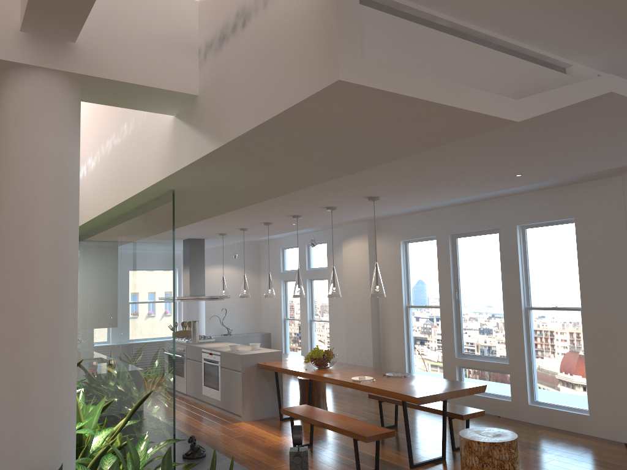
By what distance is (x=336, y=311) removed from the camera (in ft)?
31.6

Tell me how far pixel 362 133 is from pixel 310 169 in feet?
2.21

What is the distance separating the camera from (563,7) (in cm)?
213

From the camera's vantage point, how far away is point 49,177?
7.29ft

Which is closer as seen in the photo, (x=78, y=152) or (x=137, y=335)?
(x=78, y=152)

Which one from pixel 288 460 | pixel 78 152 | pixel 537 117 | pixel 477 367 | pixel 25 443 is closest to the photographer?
pixel 25 443

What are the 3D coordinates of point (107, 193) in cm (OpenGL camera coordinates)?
(-155, 31, -409)

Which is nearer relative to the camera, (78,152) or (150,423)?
(78,152)

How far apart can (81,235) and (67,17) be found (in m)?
3.87

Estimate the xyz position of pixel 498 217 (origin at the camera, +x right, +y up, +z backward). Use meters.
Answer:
(2.32, 0.22, -6.83)

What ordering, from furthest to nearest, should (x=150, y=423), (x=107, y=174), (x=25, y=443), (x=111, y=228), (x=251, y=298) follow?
1. (x=251, y=298)
2. (x=111, y=228)
3. (x=107, y=174)
4. (x=150, y=423)
5. (x=25, y=443)

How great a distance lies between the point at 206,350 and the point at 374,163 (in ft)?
18.8

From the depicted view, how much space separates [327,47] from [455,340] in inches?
248

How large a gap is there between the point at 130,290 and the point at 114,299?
0.47 m

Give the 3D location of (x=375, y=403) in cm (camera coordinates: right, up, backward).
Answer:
(87, -238, -766)

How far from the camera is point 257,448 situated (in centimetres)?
566

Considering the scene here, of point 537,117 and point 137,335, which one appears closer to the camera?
point 537,117

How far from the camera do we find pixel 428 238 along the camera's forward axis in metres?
7.91

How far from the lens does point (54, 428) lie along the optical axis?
2153mm

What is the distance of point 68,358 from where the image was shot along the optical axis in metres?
2.23

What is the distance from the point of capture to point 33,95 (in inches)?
87.6

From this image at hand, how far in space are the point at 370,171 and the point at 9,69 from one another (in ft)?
8.53

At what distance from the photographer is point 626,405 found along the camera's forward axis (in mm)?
5472
